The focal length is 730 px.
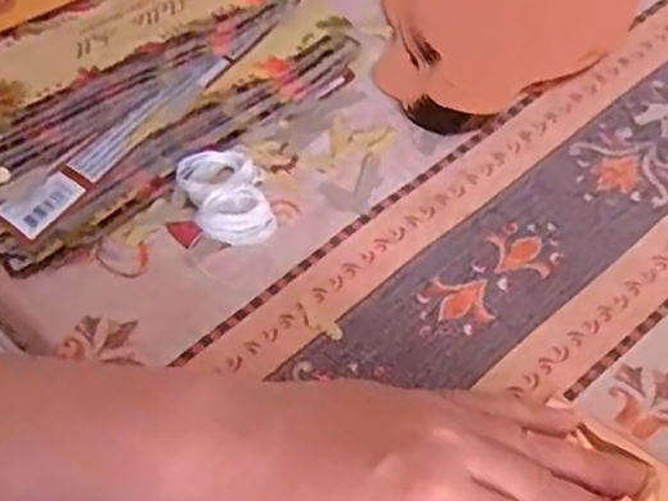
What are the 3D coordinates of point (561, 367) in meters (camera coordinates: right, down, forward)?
(0.096, 0.050, 0.298)

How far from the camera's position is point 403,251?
0.337 m

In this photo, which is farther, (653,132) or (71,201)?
(653,132)

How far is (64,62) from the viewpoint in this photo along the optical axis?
34.7 centimetres

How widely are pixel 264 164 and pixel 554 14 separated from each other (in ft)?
0.711

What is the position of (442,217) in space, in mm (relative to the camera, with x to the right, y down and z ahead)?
(52, -14, 347)

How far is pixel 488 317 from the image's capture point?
314 mm

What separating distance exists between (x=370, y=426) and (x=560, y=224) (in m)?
0.153

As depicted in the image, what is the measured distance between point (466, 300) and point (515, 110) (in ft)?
0.386

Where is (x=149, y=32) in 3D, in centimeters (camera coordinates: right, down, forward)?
(-8.5, -9.8, 36.4)

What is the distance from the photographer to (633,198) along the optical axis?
34.8 centimetres

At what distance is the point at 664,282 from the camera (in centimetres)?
32.0

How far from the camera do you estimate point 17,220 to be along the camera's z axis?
0.321 metres

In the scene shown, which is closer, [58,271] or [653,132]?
[58,271]

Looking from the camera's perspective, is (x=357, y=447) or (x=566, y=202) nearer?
(x=357, y=447)

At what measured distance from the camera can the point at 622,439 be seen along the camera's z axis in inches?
10.89

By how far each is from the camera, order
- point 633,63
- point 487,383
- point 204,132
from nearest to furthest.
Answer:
point 487,383 → point 204,132 → point 633,63

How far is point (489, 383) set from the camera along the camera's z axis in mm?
294

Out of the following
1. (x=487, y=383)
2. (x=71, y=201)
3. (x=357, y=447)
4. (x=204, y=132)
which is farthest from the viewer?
(x=204, y=132)

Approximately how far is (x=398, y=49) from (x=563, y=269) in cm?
15.7

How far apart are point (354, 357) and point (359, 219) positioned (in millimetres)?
73

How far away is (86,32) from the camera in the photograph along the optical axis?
0.357 metres

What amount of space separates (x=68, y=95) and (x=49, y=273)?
0.258 ft
